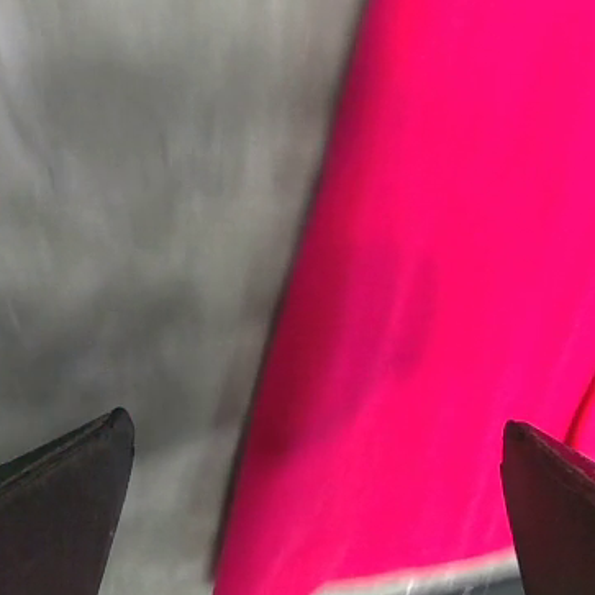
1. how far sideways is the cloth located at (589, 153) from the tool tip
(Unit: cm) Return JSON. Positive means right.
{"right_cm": 7.9}
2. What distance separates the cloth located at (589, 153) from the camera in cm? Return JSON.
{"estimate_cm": 19.1}
